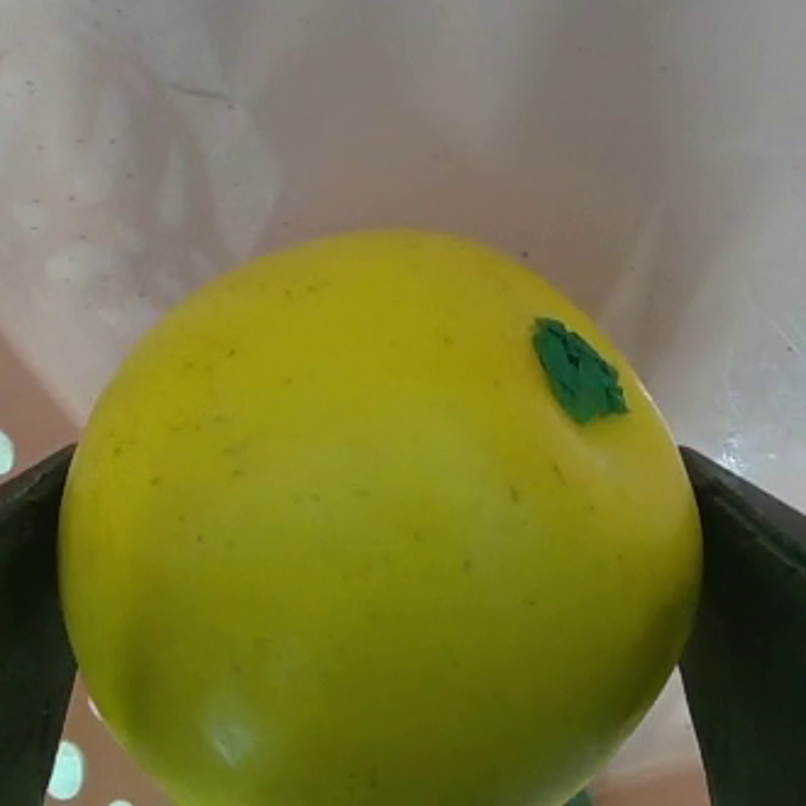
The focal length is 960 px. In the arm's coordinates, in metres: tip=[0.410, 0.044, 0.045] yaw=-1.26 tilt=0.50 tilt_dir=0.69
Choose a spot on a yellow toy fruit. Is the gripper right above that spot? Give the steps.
Yellow toy fruit: at (379, 550)
Going straight down, the gripper lands at: (380, 473)
Gap right in the image ≈ 0.011 m
Gap up in the image ≈ 0.020 m (measured parallel to the ground, though from here the point appears below the landing spot)
Image right, in the arm's axes = (cos(yaw), sin(yaw)) = (cos(-1.26), sin(-1.26)) = (0.306, -0.952)
Image up, in the arm's axes = (-sin(yaw), cos(yaw)) = (0.952, 0.306)
Move = gap right × image right + gap up × image up = 0.011 × (0.306, -0.952) + 0.020 × (0.952, 0.306) = (0.022, -0.004) m
New position = tip + move = (0.410, 0.044) + (0.022, -0.004) = (0.432, 0.040) m
Distance to move = √(0.022² + (-0.004)²) = 0.022 m
Lined up (within 0.02 m)? 0.022 ≥ 0.02, so no
